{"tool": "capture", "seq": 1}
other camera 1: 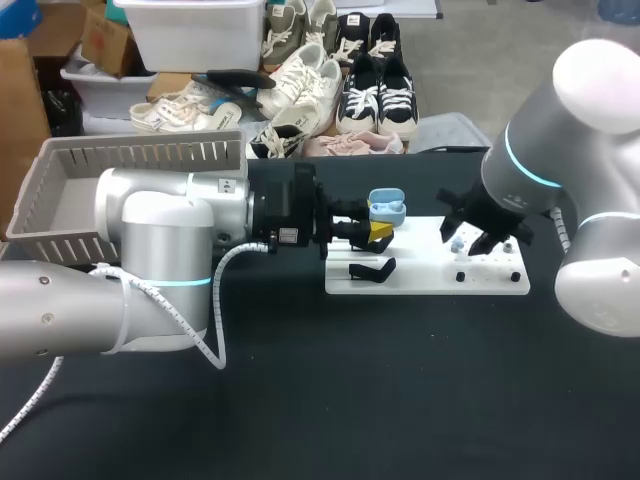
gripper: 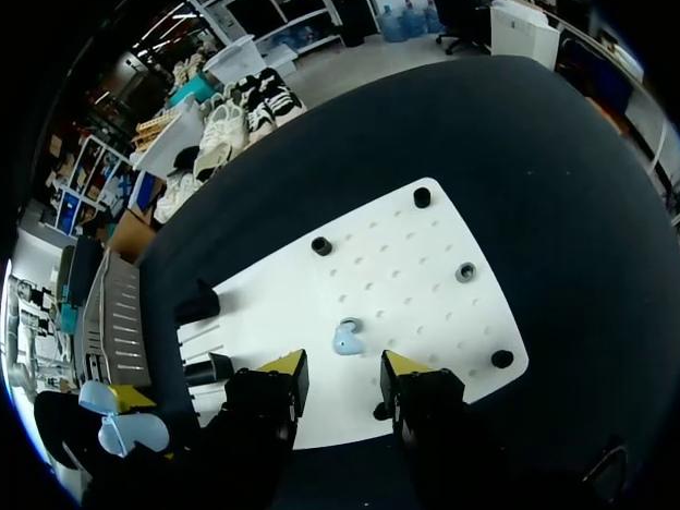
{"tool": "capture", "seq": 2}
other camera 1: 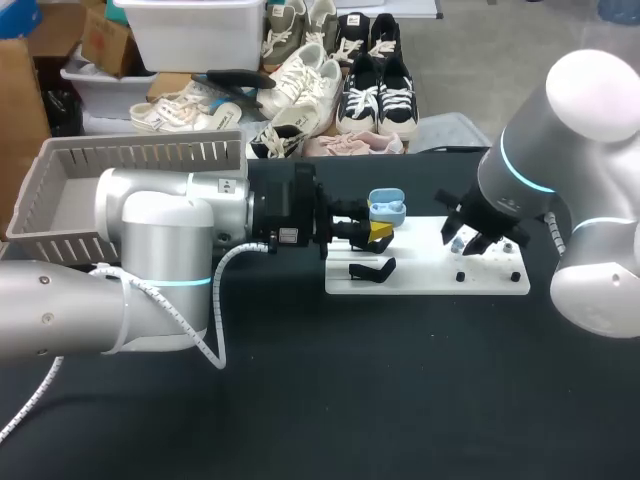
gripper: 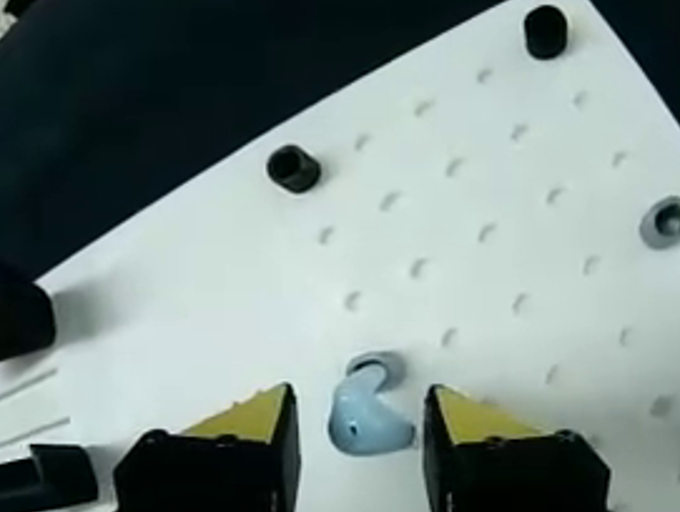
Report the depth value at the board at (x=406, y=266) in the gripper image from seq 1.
It's about 14.6 cm away.
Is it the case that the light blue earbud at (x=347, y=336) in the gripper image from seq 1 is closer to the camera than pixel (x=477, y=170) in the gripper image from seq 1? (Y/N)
Y
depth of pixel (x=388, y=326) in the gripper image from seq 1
Approximately 13.8 cm.
